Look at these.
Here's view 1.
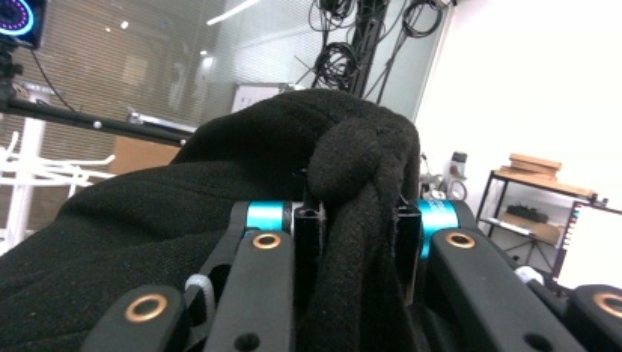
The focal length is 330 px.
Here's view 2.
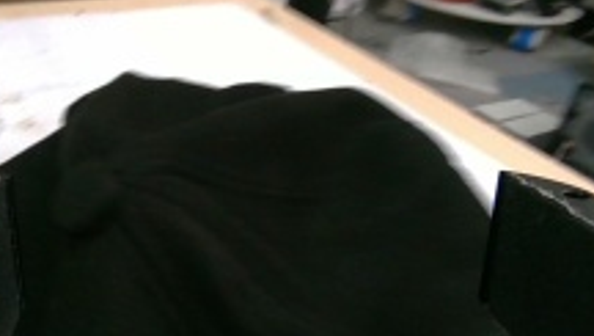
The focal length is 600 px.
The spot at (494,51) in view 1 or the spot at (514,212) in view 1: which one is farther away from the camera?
the spot at (494,51) in view 1
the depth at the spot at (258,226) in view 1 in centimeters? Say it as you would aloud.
nine centimetres
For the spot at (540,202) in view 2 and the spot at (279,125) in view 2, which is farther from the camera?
the spot at (279,125) in view 2
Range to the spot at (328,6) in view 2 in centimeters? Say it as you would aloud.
one hundred forty-six centimetres
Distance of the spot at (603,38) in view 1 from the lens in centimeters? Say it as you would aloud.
two hundred sixty centimetres
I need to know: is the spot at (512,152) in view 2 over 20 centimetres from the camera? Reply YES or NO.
YES
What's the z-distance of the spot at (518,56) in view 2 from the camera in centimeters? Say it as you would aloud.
two hundred sixty-five centimetres
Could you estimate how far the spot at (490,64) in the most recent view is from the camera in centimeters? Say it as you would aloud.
two hundred fifty-one centimetres
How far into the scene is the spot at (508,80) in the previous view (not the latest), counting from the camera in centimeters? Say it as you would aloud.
three hundred eight centimetres
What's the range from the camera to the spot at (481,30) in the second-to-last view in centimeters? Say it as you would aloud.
three hundred thirty-seven centimetres
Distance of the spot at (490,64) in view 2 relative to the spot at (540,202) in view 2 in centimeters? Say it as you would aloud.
two hundred fifty-five centimetres
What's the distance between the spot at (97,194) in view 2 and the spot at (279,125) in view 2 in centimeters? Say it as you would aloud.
nine centimetres
